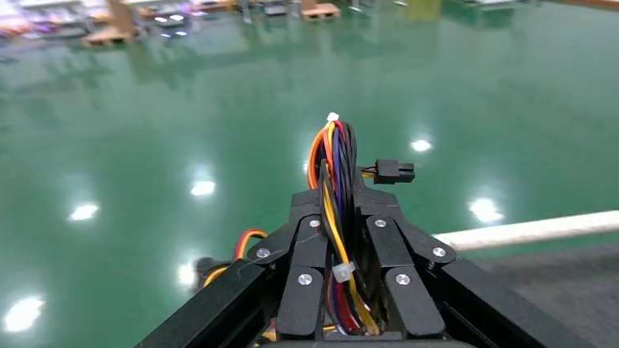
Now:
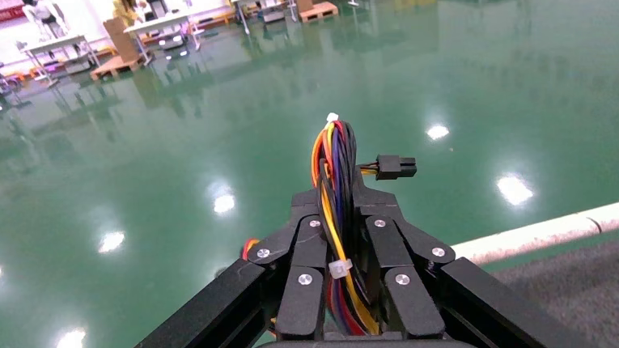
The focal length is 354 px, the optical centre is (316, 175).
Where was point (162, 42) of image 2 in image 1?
[161, 19]
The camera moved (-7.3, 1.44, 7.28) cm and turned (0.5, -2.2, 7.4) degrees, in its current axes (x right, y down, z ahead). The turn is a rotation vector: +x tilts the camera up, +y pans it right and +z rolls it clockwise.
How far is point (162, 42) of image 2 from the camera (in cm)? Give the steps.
In image 1: (161, 19)
Lens distortion: small
Corrected for the turn = (161, 19) rotated by (-0.5, 2.2, -7.4) degrees = (159, 45)
Shift in x = 159 - 162 = -3 px, too small to triangulate
Depth ~ 682.6 cm
